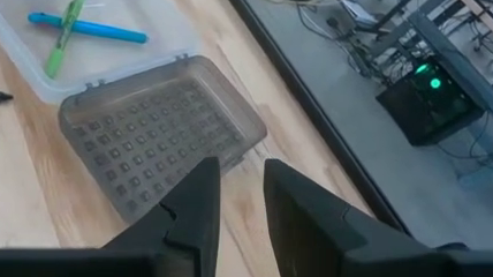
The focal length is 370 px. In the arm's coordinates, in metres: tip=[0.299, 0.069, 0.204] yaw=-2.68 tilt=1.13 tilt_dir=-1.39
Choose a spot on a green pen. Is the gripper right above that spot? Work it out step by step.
Green pen: pixel (66, 28)
Spot straight below the gripper: below the picture
Gap right in the picture ≈ -0.061 m
Gap up in the picture ≈ 0.270 m
Picture right, in the arm's axes = (cos(yaw), sin(yaw)) = (cos(-2.68), sin(-2.68)) = (-0.895, -0.445)
Picture up, in the arm's axes = (-sin(yaw), cos(yaw)) = (0.445, -0.895)
Move = gap right * picture right + gap up * picture up = -0.061 * (-0.895, -0.445) + 0.270 * (0.445, -0.895) = (0.175, -0.215) m
Goal = tip + move = (0.299, 0.069) + (0.175, -0.215) = (0.474, -0.146) m
Distance to move = sqrt(0.175^2 + (-0.215)^2) = 0.277 m
Lined up (within 0.02 m)? 0.277 >= 0.02, so no
